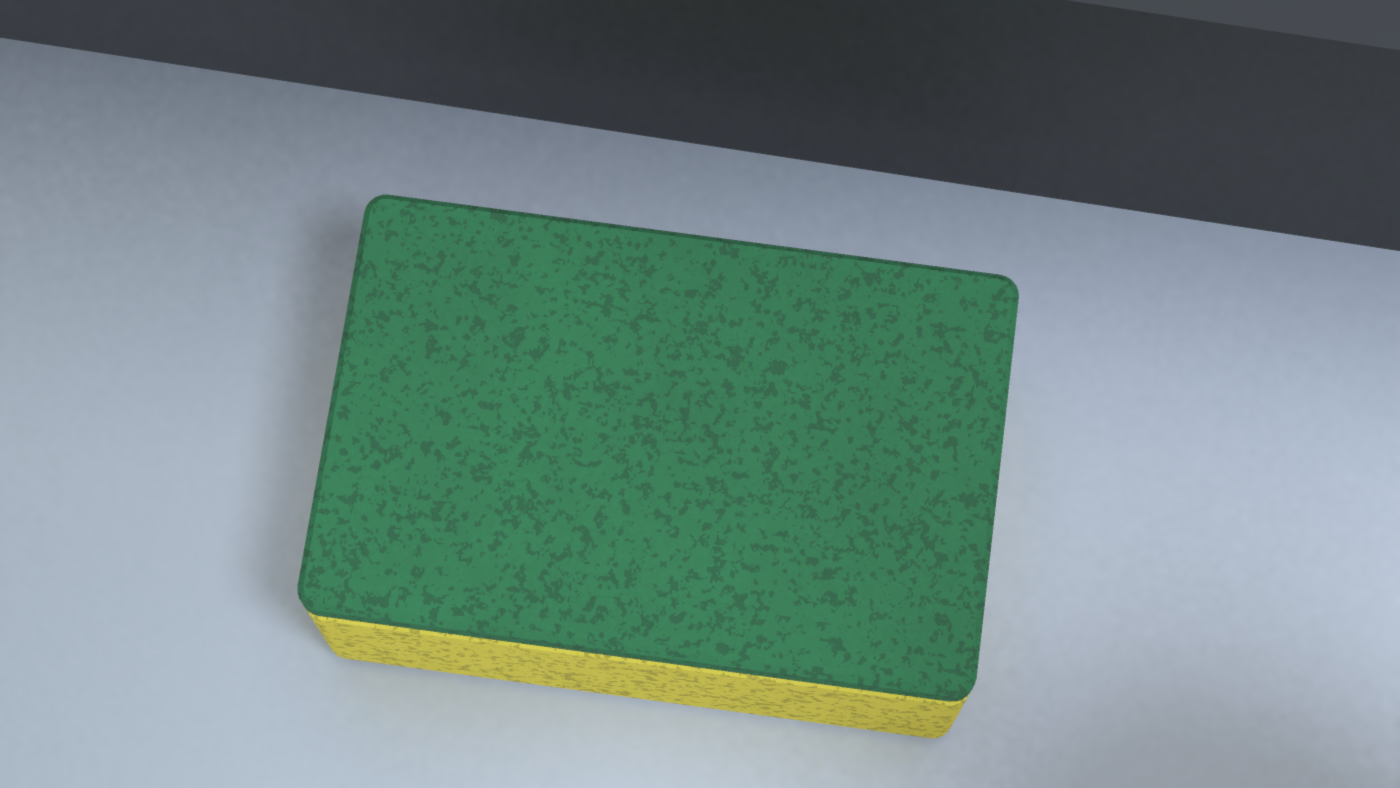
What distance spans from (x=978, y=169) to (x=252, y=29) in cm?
11.5

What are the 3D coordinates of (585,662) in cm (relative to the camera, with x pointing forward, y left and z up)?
(40.6, 1.6, -3.8)

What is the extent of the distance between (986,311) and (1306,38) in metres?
0.060

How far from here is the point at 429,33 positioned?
429 mm

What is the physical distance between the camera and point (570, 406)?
40.3cm

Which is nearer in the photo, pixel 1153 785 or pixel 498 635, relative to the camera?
pixel 498 635

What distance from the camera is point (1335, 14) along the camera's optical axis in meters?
0.381

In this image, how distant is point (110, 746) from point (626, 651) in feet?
0.288

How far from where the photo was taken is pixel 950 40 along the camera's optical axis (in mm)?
401

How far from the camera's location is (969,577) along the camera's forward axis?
1.300 feet

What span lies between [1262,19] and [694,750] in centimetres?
13.8

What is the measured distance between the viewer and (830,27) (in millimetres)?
403

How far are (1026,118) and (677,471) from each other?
7.7 centimetres

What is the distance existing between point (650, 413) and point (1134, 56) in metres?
0.084

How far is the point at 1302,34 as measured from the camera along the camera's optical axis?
0.381m

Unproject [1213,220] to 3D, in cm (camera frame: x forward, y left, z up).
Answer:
(45.2, -8.1, 2.8)

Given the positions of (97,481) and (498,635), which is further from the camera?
(97,481)

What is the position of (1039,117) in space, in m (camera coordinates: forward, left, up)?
(0.422, -0.050, 0.041)

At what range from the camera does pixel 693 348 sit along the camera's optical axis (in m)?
0.405

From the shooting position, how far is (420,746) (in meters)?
0.429
